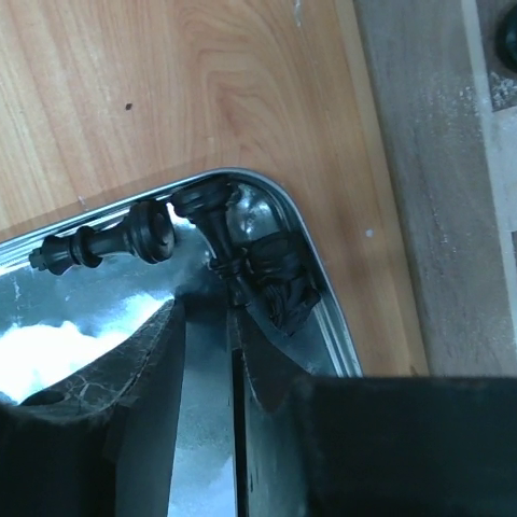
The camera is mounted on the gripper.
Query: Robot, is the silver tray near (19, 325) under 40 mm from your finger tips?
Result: No.
